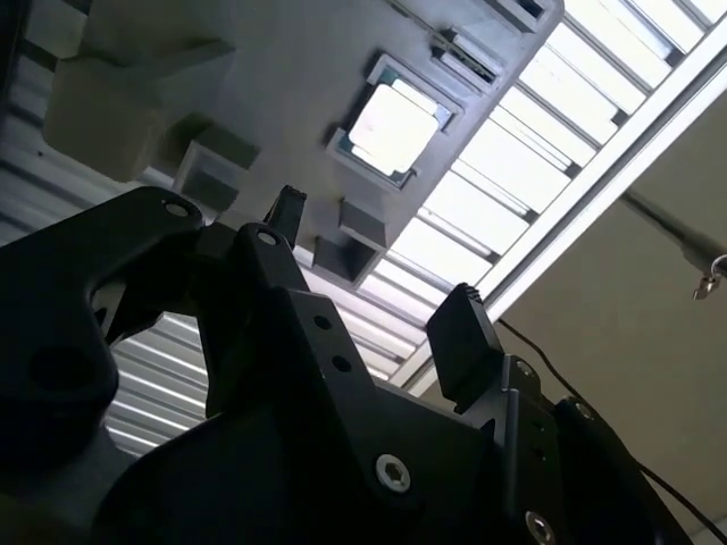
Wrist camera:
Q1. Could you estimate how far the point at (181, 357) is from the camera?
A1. approximately 37.7 centimeters

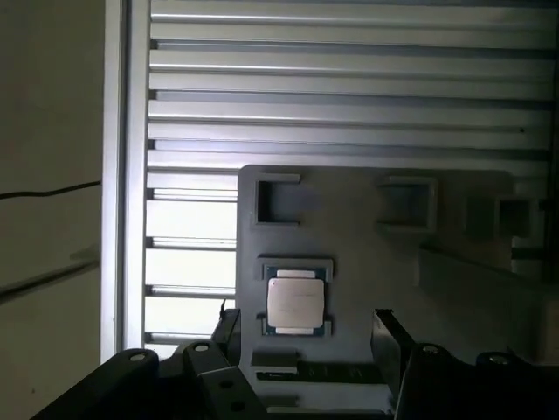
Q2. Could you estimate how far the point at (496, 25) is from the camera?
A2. approximately 26.9 centimeters

